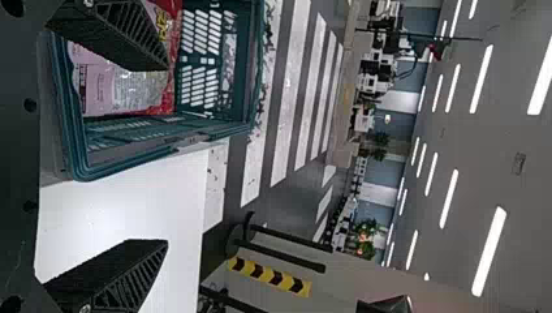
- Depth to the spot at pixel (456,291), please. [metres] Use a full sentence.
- From the lens, the spot at pixel (456,291) is about 2.63 m away.
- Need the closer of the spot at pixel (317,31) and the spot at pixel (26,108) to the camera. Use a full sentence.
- Weighing the spot at pixel (317,31) against the spot at pixel (26,108) for camera distance, the nearer is the spot at pixel (26,108).
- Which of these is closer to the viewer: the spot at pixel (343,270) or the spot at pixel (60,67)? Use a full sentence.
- The nearer to the camera, of the spot at pixel (343,270) and the spot at pixel (60,67), is the spot at pixel (60,67).
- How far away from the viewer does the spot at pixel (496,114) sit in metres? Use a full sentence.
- Judging by eye, the spot at pixel (496,114) is 4.27 m from the camera.
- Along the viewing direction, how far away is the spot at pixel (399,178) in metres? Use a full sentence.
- Relative to the camera, the spot at pixel (399,178) sits at a depth of 13.87 m.
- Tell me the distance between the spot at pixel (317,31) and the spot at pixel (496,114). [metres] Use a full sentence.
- The vector from the spot at pixel (317,31) to the spot at pixel (496,114) has a length of 3.03 m.
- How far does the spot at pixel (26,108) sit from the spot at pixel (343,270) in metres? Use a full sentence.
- The real-world distance between the spot at pixel (343,270) and the spot at pixel (26,108) is approximately 2.97 m.
